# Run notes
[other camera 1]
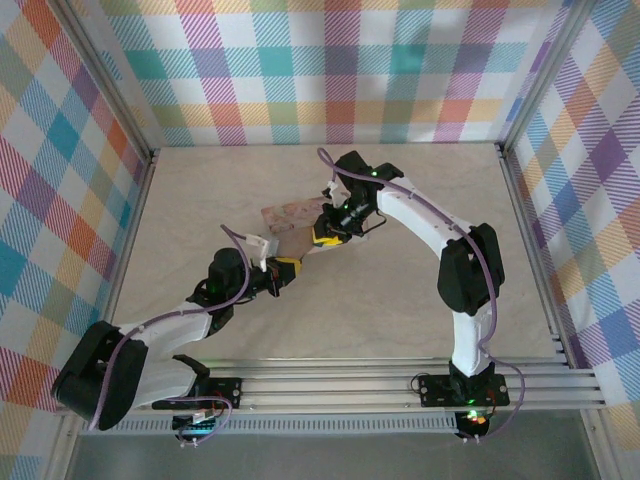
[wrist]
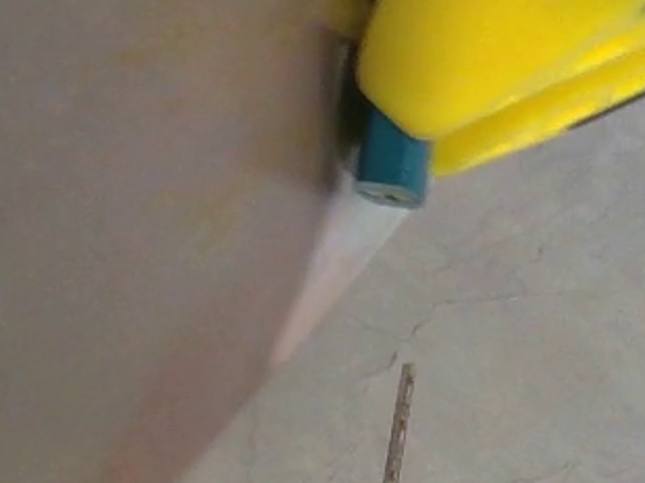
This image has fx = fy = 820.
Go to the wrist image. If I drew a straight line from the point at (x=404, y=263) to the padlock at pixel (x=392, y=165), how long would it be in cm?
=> 23.6 cm
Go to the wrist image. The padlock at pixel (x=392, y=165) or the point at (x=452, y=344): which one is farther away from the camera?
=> The point at (x=452, y=344)
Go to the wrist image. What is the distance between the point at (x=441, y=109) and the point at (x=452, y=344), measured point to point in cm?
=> 23.2 cm
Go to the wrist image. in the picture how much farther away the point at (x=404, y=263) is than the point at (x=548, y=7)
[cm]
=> 25.3 cm
